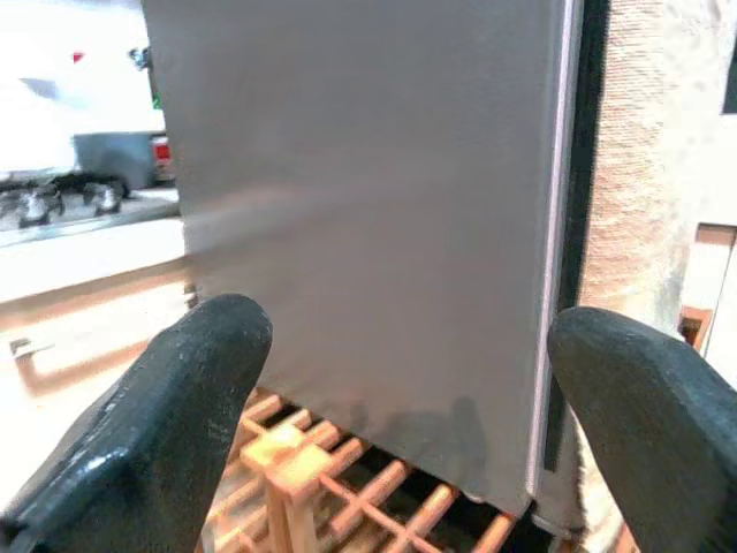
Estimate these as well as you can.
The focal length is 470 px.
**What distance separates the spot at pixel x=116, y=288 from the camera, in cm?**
The range from the camera to the spot at pixel x=116, y=288 is 50.9 cm.

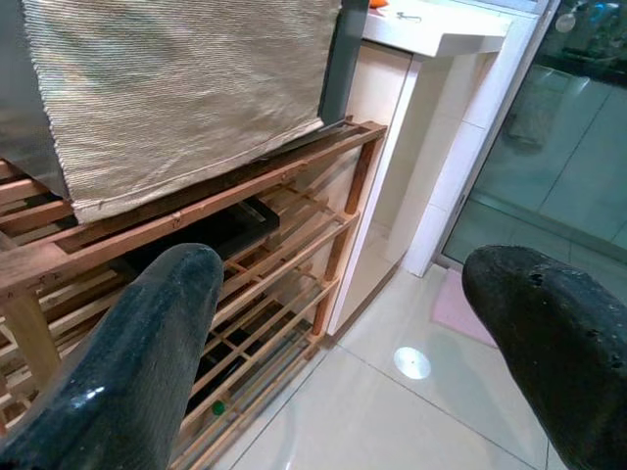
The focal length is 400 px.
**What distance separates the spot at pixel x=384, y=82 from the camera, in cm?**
The range from the camera to the spot at pixel x=384, y=82 is 67.7 cm.

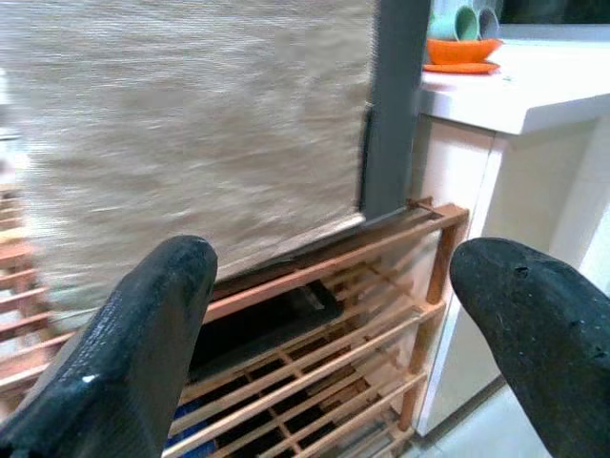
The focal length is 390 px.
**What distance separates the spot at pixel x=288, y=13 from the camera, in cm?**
The range from the camera to the spot at pixel x=288, y=13 is 30.0 cm.

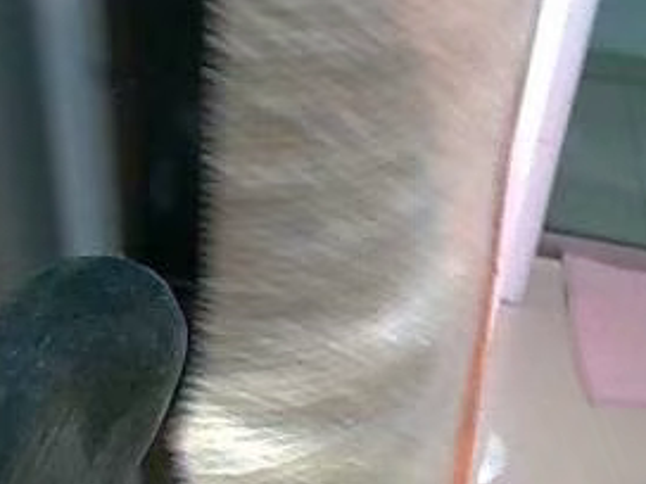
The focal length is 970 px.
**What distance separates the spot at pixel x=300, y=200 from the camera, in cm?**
The range from the camera to the spot at pixel x=300, y=200 is 10.5 cm.

